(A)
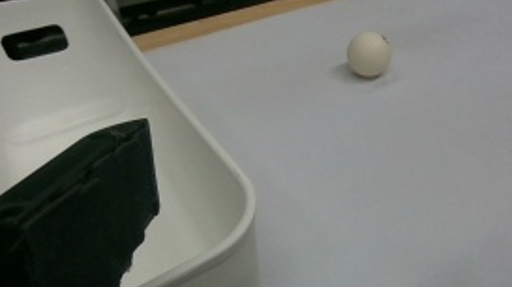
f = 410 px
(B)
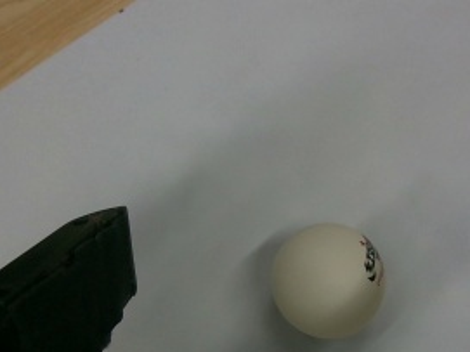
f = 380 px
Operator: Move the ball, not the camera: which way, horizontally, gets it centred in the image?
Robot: left
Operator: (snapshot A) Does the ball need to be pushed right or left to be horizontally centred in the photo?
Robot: left
